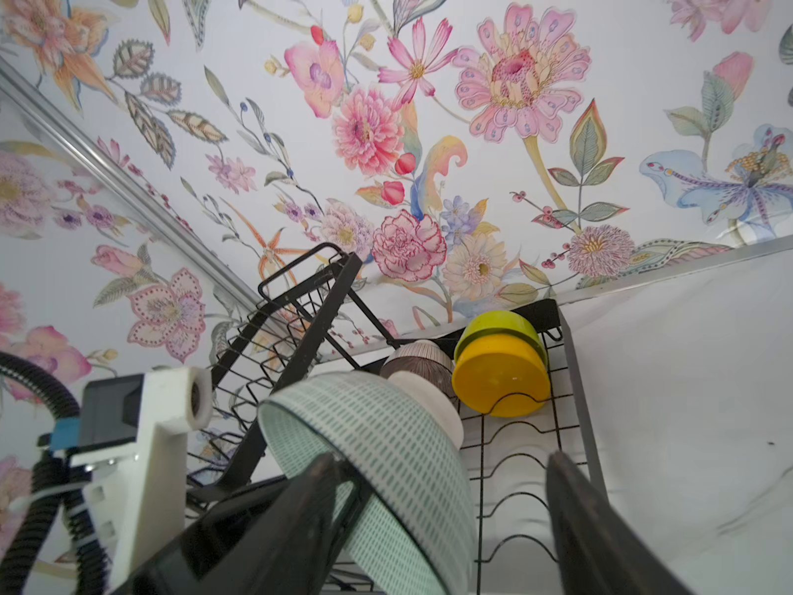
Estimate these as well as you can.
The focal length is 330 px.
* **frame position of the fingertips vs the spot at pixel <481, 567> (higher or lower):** higher
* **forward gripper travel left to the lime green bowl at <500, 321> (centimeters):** 27.0
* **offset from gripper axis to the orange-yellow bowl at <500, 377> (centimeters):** right: 8.1, down: 19.0
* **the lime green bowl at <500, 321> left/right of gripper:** right
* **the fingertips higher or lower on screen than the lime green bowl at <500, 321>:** lower
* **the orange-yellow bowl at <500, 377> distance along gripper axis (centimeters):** 25.2
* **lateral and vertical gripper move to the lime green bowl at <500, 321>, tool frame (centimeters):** right: 7.9, down: 12.6
